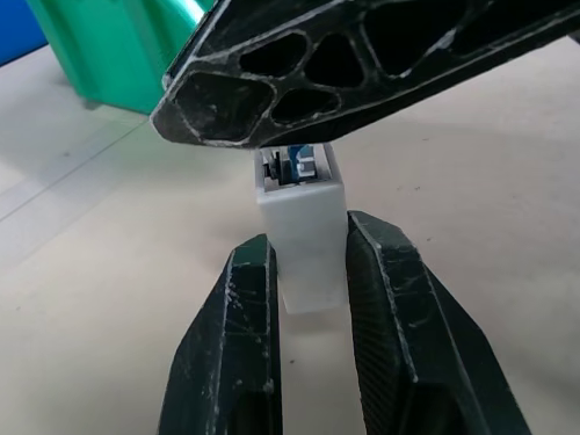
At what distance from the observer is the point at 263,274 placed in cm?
7.7

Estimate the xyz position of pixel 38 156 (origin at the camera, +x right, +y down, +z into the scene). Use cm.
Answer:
(-13.0, -3.2, 23.0)

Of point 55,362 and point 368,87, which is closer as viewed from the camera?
point 368,87

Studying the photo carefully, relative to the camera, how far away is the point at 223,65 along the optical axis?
6.4 centimetres

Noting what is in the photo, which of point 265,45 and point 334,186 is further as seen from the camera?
point 334,186

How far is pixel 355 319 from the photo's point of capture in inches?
3.17

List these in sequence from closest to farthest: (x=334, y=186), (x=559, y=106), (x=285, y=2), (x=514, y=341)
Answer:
(x=285, y=2), (x=334, y=186), (x=514, y=341), (x=559, y=106)

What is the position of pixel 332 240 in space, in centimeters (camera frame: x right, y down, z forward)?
(0.8, 0.5, 9.2)

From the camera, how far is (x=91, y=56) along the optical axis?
0.229 m

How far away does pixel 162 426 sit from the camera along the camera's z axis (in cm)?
5.7

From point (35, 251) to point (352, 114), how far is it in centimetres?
15.0

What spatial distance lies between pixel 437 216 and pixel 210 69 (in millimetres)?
100

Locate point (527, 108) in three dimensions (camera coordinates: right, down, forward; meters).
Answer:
(0.092, -0.043, 0.181)

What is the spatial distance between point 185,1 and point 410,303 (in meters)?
0.143

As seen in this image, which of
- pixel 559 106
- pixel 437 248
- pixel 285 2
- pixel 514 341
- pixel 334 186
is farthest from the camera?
pixel 559 106

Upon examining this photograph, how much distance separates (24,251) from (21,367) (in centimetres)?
5.8

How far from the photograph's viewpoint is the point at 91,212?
0.600 ft

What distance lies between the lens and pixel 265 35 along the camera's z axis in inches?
2.38

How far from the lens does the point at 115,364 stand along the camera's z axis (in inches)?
4.78

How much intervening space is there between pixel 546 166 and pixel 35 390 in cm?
17.0

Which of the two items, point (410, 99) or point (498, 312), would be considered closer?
point (410, 99)

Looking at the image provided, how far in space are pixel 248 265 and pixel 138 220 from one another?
10.5 centimetres

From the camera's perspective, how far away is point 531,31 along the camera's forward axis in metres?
0.058
